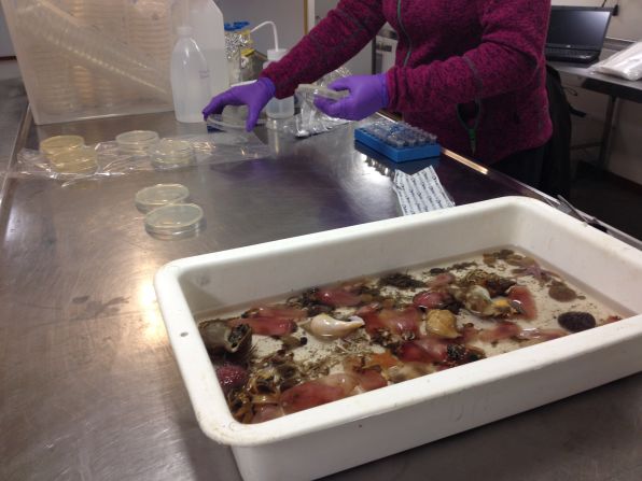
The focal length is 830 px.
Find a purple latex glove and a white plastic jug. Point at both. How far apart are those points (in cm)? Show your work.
Purple latex glove: pixel (243, 98), depth ≈ 143.2 cm
White plastic jug: pixel (189, 79), depth ≈ 152.2 cm
Gap in the image plane ≈ 12.0 cm
Depth gap = 152.2 - 143.2 = 9.0 cm
Total distance = √(gap in the image plane² + depth gap²) = √(12.0² + 9.0²) = 15.0 cm
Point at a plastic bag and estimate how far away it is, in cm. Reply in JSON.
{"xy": [147, 159], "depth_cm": 134.5}
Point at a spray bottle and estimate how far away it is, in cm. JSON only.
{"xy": [276, 56], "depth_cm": 156.6}
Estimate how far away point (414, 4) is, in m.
1.267
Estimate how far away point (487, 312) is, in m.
0.977
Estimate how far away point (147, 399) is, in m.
0.901
